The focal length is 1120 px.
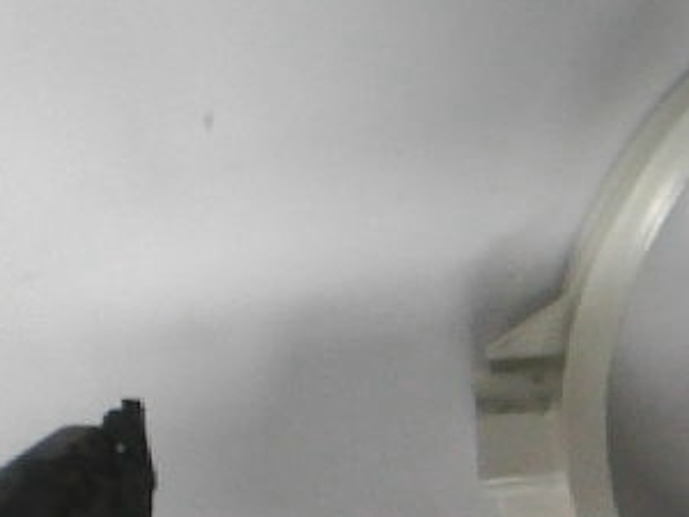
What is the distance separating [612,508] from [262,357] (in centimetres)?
5.5

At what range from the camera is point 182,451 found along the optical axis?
171 millimetres

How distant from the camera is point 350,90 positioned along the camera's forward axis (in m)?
0.161

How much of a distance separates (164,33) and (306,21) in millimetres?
20

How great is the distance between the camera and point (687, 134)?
140 millimetres

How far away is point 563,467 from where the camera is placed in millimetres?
151

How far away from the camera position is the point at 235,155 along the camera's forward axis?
164 millimetres

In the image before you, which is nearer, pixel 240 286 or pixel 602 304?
pixel 602 304

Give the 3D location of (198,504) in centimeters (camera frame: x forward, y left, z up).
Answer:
(17.3, 2.1, -3.6)

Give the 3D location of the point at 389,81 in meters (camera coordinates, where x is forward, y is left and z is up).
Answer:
(0.160, -0.006, 0.025)

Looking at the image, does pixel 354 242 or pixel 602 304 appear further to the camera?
pixel 354 242

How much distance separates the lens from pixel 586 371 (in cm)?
14.6

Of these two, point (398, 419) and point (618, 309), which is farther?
point (398, 419)

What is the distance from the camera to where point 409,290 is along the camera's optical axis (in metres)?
0.165

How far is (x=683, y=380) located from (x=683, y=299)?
0.012m

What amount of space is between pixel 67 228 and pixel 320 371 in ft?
0.135

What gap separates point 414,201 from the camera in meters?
0.163

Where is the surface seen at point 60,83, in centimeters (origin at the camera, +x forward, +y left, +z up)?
(16.4, 3.9, 2.4)

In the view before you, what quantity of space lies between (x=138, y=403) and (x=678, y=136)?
86 millimetres

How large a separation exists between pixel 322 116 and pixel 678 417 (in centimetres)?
6.8

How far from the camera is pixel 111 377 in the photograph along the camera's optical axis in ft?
0.560
